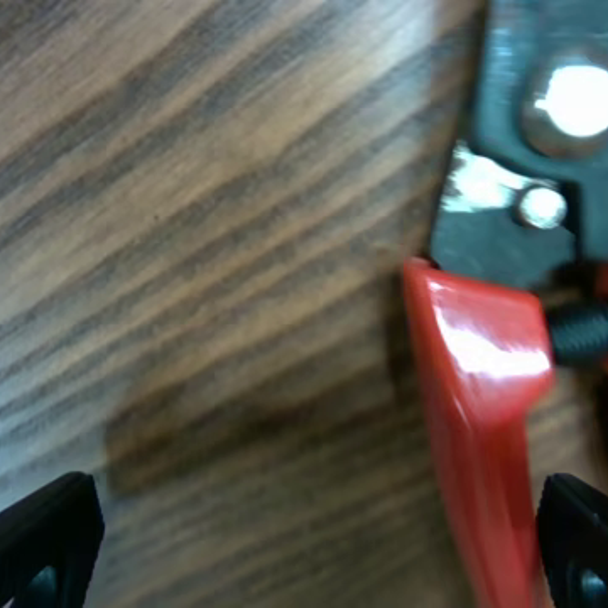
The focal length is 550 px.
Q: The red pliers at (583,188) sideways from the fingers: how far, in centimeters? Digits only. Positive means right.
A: 3.7
